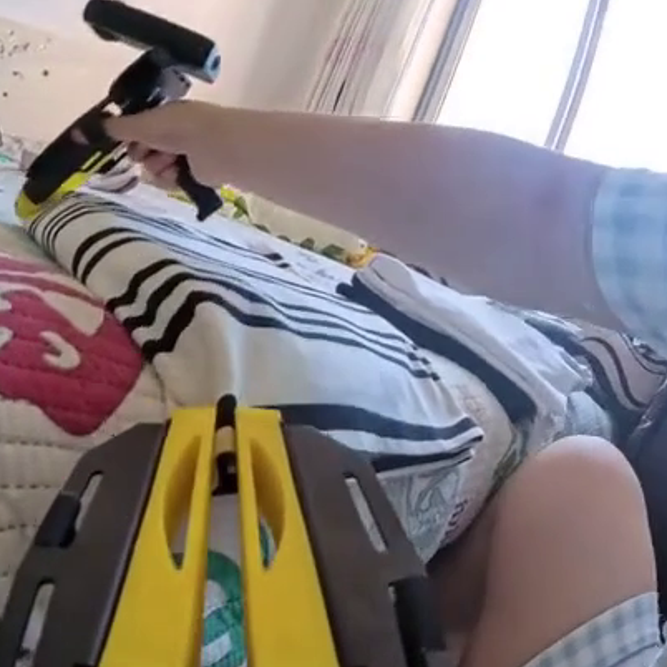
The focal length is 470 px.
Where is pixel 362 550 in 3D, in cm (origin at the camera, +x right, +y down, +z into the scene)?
(0.7, 3.9, 8.0)

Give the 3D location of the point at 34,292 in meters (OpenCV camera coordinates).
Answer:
(-0.145, -0.024, 0.197)

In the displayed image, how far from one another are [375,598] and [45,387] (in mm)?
153

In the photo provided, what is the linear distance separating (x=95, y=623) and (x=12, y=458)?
113 mm

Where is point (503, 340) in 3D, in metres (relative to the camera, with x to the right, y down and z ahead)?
(0.204, 0.005, 0.550)

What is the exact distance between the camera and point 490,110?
2.198 meters

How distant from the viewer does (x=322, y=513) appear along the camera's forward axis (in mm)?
86

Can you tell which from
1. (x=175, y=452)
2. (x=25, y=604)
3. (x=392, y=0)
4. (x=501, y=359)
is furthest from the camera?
(x=392, y=0)

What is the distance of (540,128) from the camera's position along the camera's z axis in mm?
2029

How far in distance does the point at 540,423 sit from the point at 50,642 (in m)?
0.547

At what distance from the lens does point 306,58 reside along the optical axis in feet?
8.844

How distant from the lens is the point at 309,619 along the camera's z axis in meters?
0.065

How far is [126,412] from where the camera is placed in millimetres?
181

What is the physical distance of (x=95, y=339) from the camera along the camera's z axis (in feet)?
0.655

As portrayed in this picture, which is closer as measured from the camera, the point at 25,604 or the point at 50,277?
the point at 25,604

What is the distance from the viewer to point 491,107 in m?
2.200

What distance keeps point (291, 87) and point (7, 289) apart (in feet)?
9.623

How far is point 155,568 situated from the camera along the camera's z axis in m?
0.069

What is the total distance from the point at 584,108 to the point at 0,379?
7.970ft

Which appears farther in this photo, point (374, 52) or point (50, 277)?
point (374, 52)

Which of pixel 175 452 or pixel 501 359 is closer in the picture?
pixel 175 452

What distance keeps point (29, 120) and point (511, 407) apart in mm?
2244

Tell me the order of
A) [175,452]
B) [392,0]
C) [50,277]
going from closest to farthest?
[175,452] → [50,277] → [392,0]
